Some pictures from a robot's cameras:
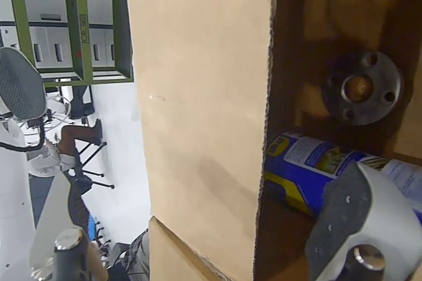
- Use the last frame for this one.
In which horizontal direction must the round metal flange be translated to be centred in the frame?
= left
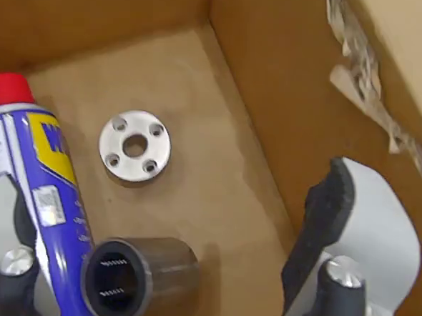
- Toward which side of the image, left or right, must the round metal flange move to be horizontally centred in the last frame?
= right
